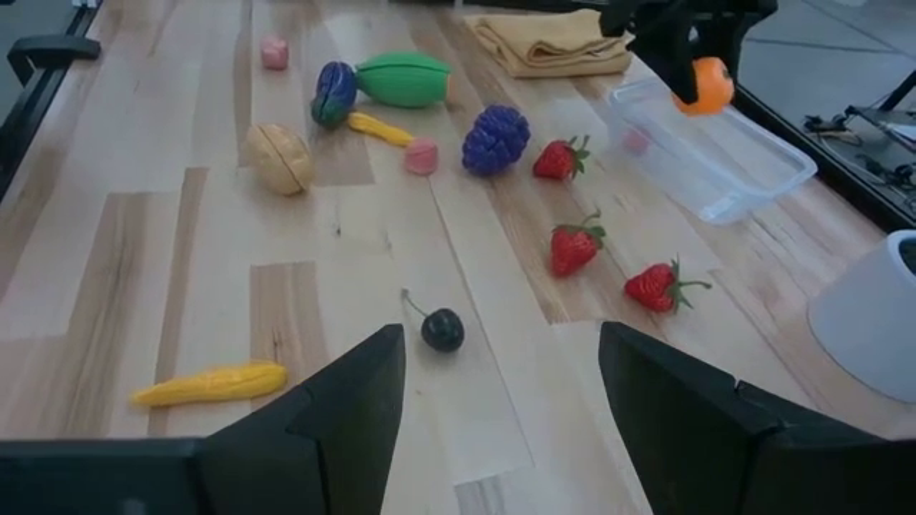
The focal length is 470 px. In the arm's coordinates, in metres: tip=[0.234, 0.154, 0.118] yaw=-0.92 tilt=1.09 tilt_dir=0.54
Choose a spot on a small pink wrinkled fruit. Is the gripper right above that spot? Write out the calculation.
Small pink wrinkled fruit: pixel (421, 152)
Going straight down, the gripper lands at: (418, 500)
Gap right in the image ≈ -0.015 m
Gap up in the image ≈ 0.253 m
Image right, in the arm's axes = (cos(yaw), sin(yaw)) = (cos(-0.92), sin(-0.92)) = (0.606, -0.796)
Image up, in the arm's axes = (-sin(yaw), cos(yaw)) = (0.796, 0.606)
Move = gap right × image right + gap up × image up = -0.015 × (0.606, -0.796) + 0.253 × (0.796, 0.606) = (0.192, 0.165) m
Goal = tip + move = (0.234, 0.154) + (0.192, 0.165) = (0.426, 0.319) m
Length of the move = √(0.192² + 0.165²) = 0.253 m
Lined up (within 0.02 m)? 0.253 ≥ 0.02, so no
